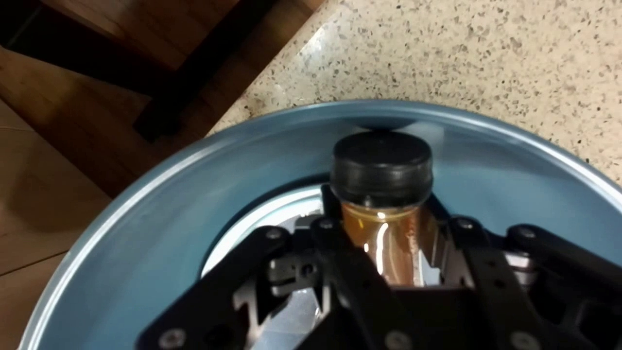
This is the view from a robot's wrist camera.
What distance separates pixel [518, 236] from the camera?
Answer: Relative to the camera, pixel [518, 236] sits at a depth of 12.0 cm.
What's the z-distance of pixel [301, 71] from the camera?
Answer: Relative to the camera, pixel [301, 71] sits at a depth of 25.9 cm.
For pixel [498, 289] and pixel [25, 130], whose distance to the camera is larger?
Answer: Comparing how far pixel [498, 289] and pixel [25, 130] are from the camera, the farther is pixel [25, 130].
